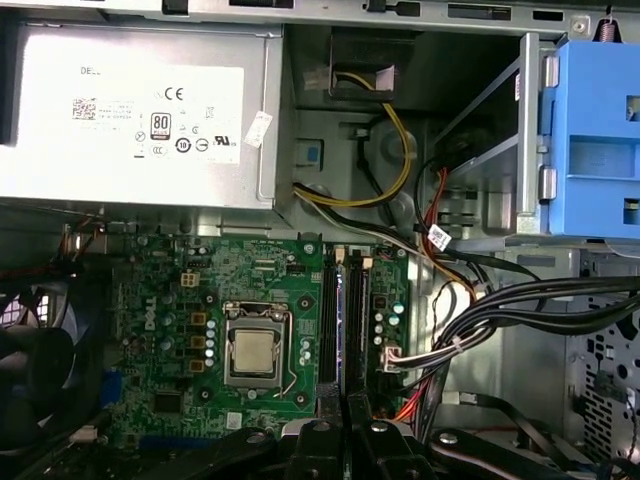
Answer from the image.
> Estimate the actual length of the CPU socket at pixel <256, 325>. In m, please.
Roughly 0.066 m at its longest.
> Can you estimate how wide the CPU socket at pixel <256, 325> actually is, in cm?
Probably around 4.4 cm.
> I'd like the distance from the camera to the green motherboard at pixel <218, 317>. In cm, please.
Estimated at 31.0 cm.
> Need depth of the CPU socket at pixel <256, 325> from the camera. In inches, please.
The depth is 12.1 in.
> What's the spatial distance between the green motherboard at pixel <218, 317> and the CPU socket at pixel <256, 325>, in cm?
Approximately 3.1 cm.
